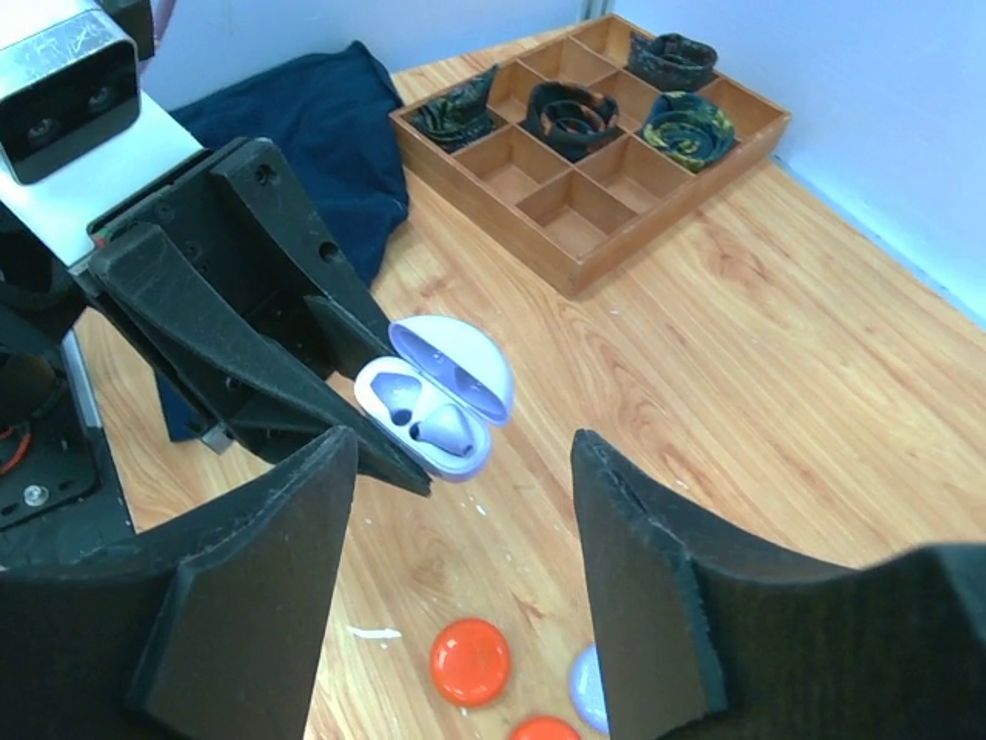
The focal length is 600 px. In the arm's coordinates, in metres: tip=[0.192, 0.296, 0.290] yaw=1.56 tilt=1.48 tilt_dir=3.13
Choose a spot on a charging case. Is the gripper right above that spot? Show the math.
Charging case: at (450, 366)
Going straight down, the gripper lands at: (444, 643)
Offset right in the image ≈ -0.004 m
Offset up in the image ≈ 0.037 m
Image right, in the arm's axes = (cos(yaw), sin(yaw)) = (cos(1.56), sin(1.56)) = (0.011, 1.000)
Image up, in the arm's axes = (-sin(yaw), cos(yaw)) = (-1.000, 0.011)
Move = offset right · image right + offset up · image up = -0.004 · (0.011, 1.000) + 0.037 · (-1.000, 0.011) = (-0.037, -0.004) m
Target = tip + move = (0.192, 0.296) + (-0.037, -0.004) = (0.155, 0.292) m
Distance to move = √((-0.037)² + (-0.004)²) = 0.037 m
Lined up (within 0.02 m)? 0.037 ≥ 0.02, so no
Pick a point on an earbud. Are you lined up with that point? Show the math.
Earbud: at (447, 430)
Going straight down, the gripper lands at: (444, 643)
Offset right in the image ≈ -0.004 m
Offset up in the image ≈ 0.018 m
Image right, in the arm's axes = (cos(yaw), sin(yaw)) = (cos(1.56), sin(1.56)) = (0.011, 1.000)
Image up, in the arm's axes = (-sin(yaw), cos(yaw)) = (-1.000, 0.011)
Move = offset right · image right + offset up · image up = -0.004 · (0.011, 1.000) + 0.018 · (-1.000, 0.011) = (-0.018, -0.004) m
Target = tip + move = (0.192, 0.296) + (-0.018, -0.004) = (0.174, 0.292) m
Distance to move = √((-0.018)² + (-0.004)²) = 0.018 m
Lined up (within 0.02 m)? 0.018 < 0.02, so yes
